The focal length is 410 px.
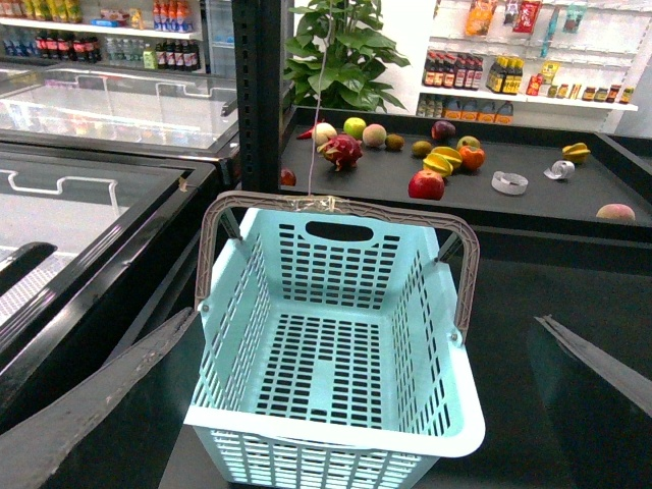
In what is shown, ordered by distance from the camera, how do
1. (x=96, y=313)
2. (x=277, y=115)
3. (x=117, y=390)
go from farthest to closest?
1. (x=277, y=115)
2. (x=96, y=313)
3. (x=117, y=390)

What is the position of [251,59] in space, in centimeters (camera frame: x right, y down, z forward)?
(-14.0, -35.7, 75.9)

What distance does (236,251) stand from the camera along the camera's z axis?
21.14 inches

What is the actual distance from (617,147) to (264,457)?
1.639m

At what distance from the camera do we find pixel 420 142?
1444mm

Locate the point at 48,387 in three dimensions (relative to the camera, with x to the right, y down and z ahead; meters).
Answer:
(-0.298, 0.148, 0.432)

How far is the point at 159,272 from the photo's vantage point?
66.7 cm

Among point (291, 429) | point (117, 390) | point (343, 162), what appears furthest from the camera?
point (343, 162)

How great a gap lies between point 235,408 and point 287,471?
0.144 meters

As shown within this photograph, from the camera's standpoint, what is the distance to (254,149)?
865 millimetres

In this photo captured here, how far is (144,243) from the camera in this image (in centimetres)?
62.4

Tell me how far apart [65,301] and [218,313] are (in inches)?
8.44

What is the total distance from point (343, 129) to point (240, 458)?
1321 millimetres

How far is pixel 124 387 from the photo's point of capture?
0.070 metres

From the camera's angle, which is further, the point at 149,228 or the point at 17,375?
the point at 149,228

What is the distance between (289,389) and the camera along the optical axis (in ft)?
1.962

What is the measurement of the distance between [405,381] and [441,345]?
0.131m

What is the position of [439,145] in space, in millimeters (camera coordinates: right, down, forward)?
(436, -401, 1553)

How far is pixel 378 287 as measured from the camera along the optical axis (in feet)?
2.341

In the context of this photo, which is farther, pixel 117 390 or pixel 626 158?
pixel 626 158

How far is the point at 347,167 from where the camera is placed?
1324 mm

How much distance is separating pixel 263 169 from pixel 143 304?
411 millimetres

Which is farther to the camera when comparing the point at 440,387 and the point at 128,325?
the point at 128,325
